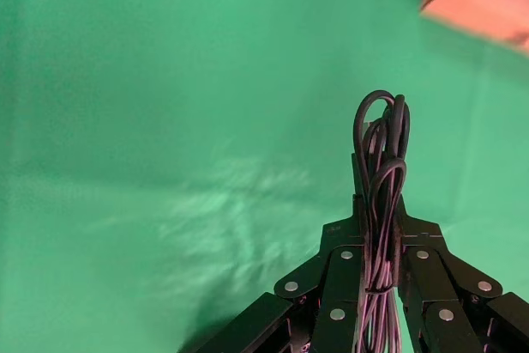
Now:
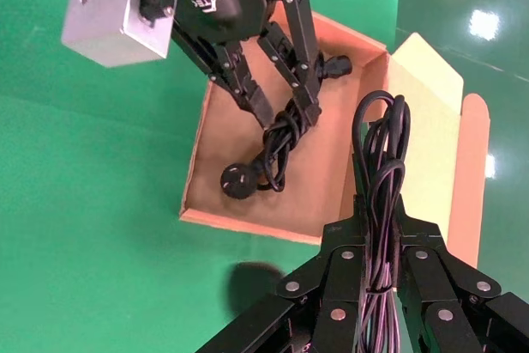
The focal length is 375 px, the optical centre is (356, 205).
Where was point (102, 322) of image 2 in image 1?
[340, 111]
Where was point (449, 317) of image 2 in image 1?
on the gripper
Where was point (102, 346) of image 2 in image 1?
[340, 137]
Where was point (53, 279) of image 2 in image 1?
[296, 56]
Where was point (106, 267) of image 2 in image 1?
[343, 50]
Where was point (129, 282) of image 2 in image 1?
[364, 70]
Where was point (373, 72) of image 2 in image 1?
out of view
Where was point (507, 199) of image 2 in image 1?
out of view
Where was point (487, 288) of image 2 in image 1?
on the gripper
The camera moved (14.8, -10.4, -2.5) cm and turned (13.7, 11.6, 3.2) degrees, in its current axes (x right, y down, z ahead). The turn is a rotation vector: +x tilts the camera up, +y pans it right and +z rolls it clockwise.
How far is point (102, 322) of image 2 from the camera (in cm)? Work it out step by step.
Same point in image 1: (340, 111)
Lens distortion: small
With the camera's turn undone = (340, 111) rotated by (-13.7, -11.6, -3.2) degrees = (261, 205)
Parallax in x = 261 - 102 = 159 px
Pixels from centre = 261 - 356 = -95 px
Depth = (focal length * move right - pixels from centre * move ahead) / parallax = (375 * 14.8 - (-95) * (-2.5)) / 159 = (5550 - 237.5) / 159 = 5312.5 / 159 = 33.4 cm
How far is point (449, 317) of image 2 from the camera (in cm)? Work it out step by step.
Same point in image 1: it moves with the camera, so can't triangulate
Depth ~ 8.9 cm
